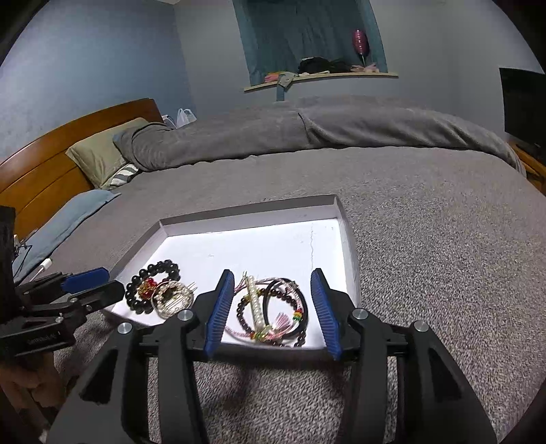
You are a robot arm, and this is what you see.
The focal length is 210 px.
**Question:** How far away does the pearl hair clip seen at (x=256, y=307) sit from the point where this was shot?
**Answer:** 0.170 m

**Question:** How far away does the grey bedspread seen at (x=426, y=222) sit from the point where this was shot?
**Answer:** 0.214 m

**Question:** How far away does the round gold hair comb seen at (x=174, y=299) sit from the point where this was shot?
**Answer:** 0.209 m

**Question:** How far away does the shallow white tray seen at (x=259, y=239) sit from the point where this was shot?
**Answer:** 0.271 m

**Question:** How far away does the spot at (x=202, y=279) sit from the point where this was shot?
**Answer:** 0.230 m

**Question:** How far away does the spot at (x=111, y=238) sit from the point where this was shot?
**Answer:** 0.404 m

